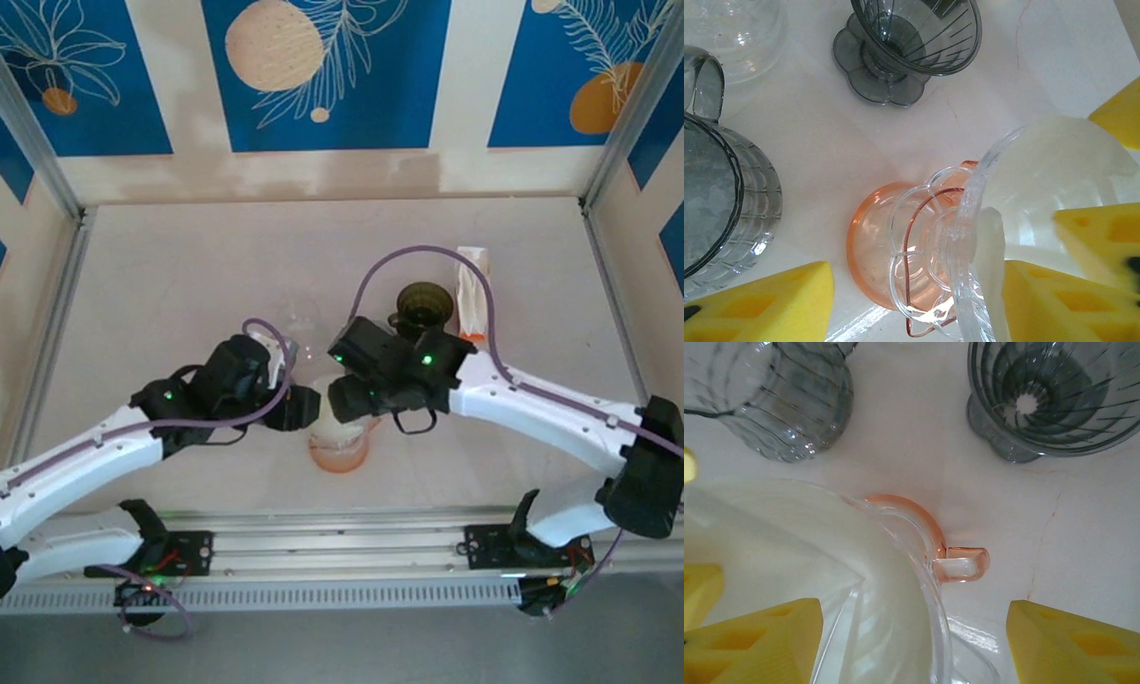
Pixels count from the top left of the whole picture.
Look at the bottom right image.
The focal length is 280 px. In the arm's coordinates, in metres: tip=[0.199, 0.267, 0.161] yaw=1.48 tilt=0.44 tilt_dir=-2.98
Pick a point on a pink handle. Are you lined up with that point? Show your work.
Pink handle: pixel (958, 563)
Spot straight below the gripper: (932, 547)
Gap right in the picture ≈ 0.018 m
Gap up in the picture ≈ 0.001 m
Picture right, in the arm's axes = (cos(yaw), sin(yaw)) = (cos(1.48), sin(1.48)) = (0.091, 0.996)
Picture up, in the arm's axes = (-sin(yaw), cos(yaw)) = (-0.996, 0.091)
Move = gap right × picture right + gap up × picture up = 0.018 × (0.091, 0.996) + 0.001 × (-0.996, 0.091) = (0.001, 0.018) m
Target = tip + move = (0.199, 0.267) + (0.001, 0.018) = (0.200, 0.285) m
Distance to move = √(0.001² + 0.018²) = 0.018 m
Lined up (within 0.02 m)? 0.018 < 0.02, so yes
